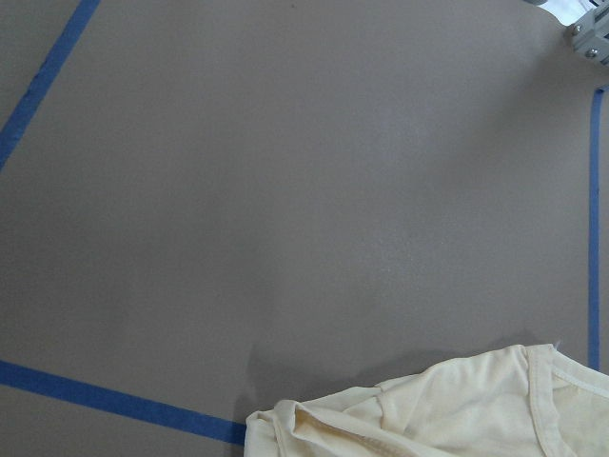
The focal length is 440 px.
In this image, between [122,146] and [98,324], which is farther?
[122,146]

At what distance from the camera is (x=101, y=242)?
238 mm

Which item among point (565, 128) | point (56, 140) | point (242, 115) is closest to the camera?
point (56, 140)

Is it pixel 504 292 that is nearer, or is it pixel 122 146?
pixel 122 146

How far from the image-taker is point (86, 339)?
0.729ft

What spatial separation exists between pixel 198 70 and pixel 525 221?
25.7 cm

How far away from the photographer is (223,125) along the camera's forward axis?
281 millimetres

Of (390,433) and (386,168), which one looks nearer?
(390,433)

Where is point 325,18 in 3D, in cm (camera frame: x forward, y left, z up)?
(33.3, -1.6, 16.0)

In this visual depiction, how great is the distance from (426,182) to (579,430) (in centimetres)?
19.1

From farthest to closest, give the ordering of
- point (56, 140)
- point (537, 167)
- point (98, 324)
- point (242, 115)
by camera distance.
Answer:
point (537, 167) > point (242, 115) > point (56, 140) > point (98, 324)

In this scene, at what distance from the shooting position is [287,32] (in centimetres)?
31.8

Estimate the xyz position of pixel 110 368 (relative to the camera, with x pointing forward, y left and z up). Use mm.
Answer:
(221, 97, -69)

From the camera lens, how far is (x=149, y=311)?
0.770 ft

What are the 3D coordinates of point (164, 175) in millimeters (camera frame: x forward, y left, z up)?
(259, 83, 32)

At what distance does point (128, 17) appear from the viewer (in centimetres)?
28.4

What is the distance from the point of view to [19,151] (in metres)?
0.239

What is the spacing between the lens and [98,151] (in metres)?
0.252

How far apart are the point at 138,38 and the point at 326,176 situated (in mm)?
149

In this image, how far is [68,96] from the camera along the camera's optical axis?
0.841 ft

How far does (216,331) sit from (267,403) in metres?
0.047

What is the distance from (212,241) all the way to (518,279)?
21.3 cm

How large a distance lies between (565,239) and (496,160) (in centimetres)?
8.0
